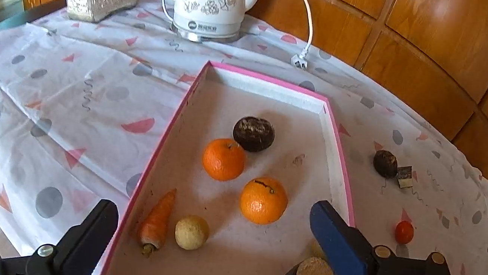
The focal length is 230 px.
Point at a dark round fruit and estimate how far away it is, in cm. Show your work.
Pixel: (253, 133)
Edges: (233, 130), (273, 139)
Apparent span = sqrt((273 - 233)^2 + (139 - 130)^2) = 41 px
Real span: about 4.5 cm
Depth = focal length * real span / apparent span = 230 * 4.5 / 41 = 25.2 cm
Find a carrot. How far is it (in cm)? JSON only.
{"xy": [153, 228], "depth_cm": 15.6}
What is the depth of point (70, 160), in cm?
20.2
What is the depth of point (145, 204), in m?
0.186
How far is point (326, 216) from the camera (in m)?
0.091
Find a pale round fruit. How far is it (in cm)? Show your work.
Pixel: (191, 228)
Edges: (174, 232), (209, 232)
Apparent span = 209 - 174 = 35 px
Real span: about 2.6 cm
Depth = focal length * real span / apparent span = 230 * 2.6 / 35 = 17.1 cm
